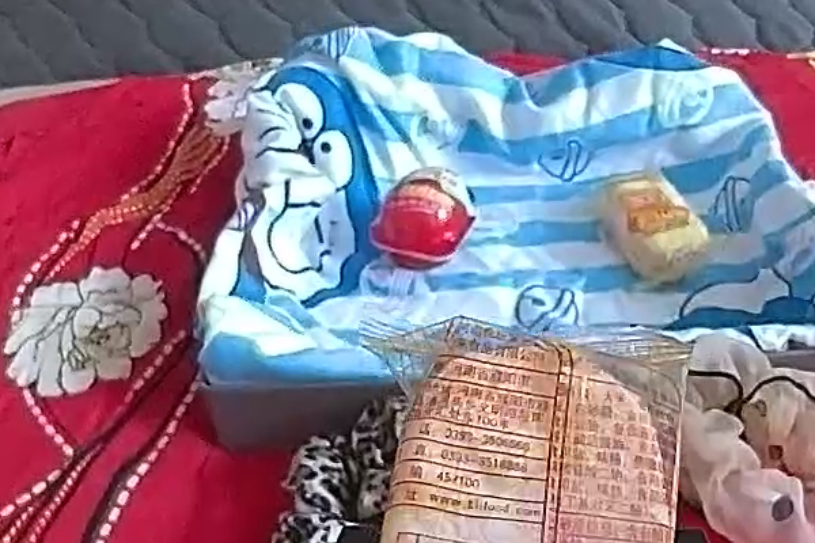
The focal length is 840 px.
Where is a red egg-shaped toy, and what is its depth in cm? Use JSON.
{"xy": [425, 215], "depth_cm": 41.3}
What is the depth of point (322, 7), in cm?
67.6
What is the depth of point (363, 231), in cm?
47.0
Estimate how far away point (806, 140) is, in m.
0.555
